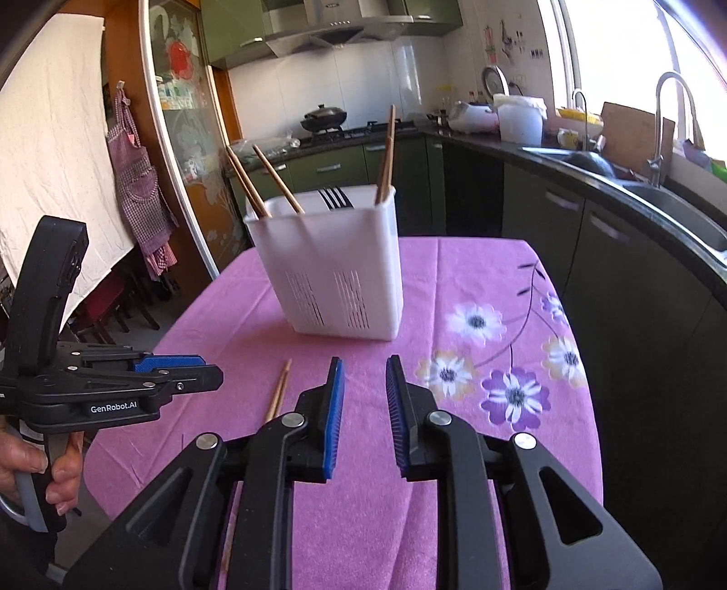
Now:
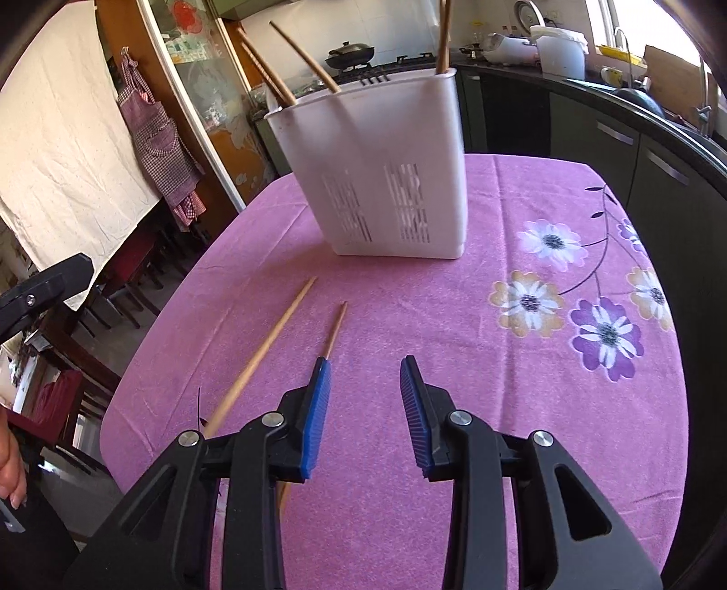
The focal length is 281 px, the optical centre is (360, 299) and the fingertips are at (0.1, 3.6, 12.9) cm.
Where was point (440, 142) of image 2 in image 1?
[376, 257]
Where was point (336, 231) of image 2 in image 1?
[296, 314]
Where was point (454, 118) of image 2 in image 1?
[388, 238]
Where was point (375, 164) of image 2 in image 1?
[327, 269]
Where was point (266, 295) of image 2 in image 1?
[239, 362]
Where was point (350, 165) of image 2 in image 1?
[308, 268]
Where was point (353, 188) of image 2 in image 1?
[310, 284]
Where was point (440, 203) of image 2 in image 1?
[376, 300]
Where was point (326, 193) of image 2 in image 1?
[289, 285]
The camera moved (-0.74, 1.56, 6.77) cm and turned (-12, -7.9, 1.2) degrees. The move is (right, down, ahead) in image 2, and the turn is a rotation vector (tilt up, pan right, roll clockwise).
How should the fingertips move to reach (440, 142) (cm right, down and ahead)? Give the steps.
In image 1: (376, 257)
Lens distortion: too large to triangulate
Depth ≈ 15.5 cm
Right of the camera ≈ 5.2 cm
Down from the camera ≈ -10.2 cm
Offset = (right, down, depth) − fingertips = (5.2, -10.2, 15.5) − (0.1, 3.6, 12.9) = (5.1, -13.8, 2.6) cm
Between the fingers? no
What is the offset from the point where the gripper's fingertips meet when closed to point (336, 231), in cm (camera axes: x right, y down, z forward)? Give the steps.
In image 1: (296, 314)
Lens distortion: too large to triangulate
Depth ≈ 25.6 cm
Right of the camera ≈ -2.3 cm
Down from the camera ≈ -6.3 cm
Offset = (right, down, depth) − fingertips = (-2.3, -6.3, 25.6) − (0.1, 3.6, 12.9) = (-2.4, -9.9, 12.7) cm
Between the fingers? no
